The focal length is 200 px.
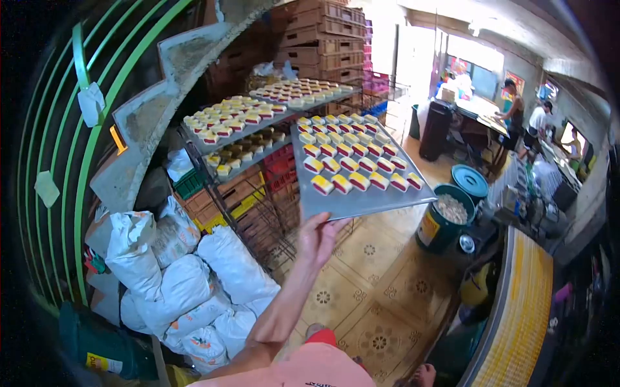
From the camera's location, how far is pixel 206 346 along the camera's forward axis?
31.87 inches

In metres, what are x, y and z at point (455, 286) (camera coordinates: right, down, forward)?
(1.085, 0.727, 1.155)

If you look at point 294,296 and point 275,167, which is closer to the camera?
point 294,296

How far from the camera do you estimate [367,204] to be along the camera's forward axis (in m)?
0.431

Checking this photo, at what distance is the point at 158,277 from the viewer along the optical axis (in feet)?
2.369

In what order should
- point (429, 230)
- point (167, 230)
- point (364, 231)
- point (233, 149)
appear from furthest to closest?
point (364, 231) → point (429, 230) → point (167, 230) → point (233, 149)

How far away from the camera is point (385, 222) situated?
5.955 feet

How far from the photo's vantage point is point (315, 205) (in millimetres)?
422

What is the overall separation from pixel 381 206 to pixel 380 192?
0.115 feet

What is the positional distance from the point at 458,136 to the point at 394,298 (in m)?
2.396

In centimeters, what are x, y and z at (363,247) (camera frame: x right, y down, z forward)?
(39.4, 46.5, 165.7)

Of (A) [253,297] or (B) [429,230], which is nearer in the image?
(A) [253,297]

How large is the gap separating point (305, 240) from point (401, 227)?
1621 millimetres

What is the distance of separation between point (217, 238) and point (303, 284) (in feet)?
2.748

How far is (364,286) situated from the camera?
1.422 metres

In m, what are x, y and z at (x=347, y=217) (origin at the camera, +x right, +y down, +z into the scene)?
(0.063, 0.049, 0.420)

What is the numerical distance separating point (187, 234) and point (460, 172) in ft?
7.016

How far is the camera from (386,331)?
111.7cm

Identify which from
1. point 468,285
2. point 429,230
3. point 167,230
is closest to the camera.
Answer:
point 167,230

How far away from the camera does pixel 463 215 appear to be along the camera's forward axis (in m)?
1.304

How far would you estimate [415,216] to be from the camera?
1809mm

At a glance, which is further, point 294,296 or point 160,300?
point 160,300

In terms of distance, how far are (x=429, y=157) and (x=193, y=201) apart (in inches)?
103.67
